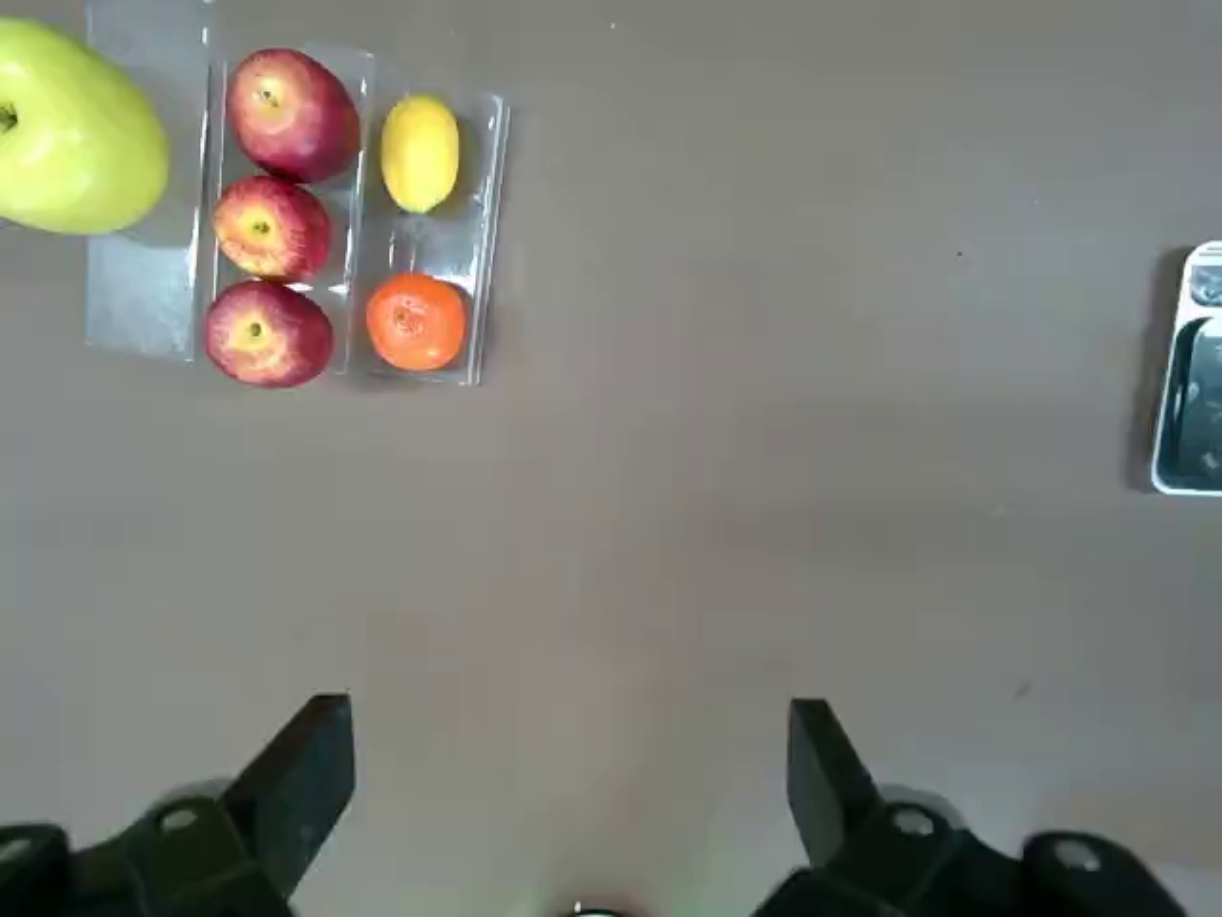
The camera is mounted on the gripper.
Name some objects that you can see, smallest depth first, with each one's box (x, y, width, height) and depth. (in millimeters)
green apple: [0, 17, 168, 218], 439 mm
red apple: [227, 48, 134, 133], 499 mm
red apple: [212, 176, 118, 105], 520 mm
red apple: [204, 281, 128, 107], 533 mm
yellow lemon: [380, 96, 80, 118], 539 mm
clear plastic tray: [349, 59, 161, 327], 617 mm
clear plastic tray: [195, 44, 179, 329], 625 mm
clear plastic tray: [86, 0, 130, 361], 627 mm

